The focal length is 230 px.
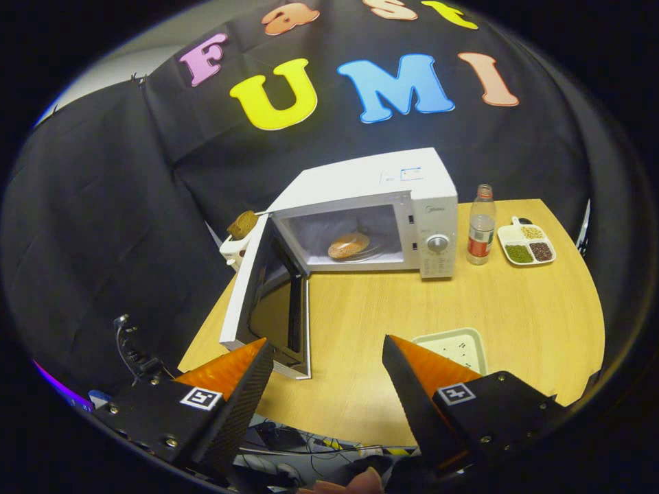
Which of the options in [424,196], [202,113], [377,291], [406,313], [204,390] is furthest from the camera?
[202,113]

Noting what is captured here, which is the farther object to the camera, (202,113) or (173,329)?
(173,329)

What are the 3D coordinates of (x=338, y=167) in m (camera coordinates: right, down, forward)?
(0.026, -0.260, 0.599)

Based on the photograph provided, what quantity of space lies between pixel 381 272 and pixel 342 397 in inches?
14.18

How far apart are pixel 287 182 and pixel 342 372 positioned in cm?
74.6

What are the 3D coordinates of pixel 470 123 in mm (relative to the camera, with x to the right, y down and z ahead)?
(458, -459, 492)

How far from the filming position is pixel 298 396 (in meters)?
0.351

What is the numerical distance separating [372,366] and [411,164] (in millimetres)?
498

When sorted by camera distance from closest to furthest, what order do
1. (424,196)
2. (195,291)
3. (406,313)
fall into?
(424,196) < (406,313) < (195,291)

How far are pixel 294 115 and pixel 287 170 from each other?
244mm

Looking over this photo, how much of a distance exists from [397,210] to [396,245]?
0.169 m

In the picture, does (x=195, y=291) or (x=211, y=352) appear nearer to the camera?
(x=211, y=352)

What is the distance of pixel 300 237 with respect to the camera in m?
0.594

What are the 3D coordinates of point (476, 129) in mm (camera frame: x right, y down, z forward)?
(480, -440, 498)

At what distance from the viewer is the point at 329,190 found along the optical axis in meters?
0.478

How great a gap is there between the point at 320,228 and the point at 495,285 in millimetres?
520

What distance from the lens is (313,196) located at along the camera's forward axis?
18.91 inches

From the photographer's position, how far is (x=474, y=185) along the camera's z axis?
63.7 cm

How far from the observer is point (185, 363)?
499 millimetres

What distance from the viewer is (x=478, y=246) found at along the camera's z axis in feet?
1.376

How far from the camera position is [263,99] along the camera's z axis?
0.591 m

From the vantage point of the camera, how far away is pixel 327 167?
2.065ft
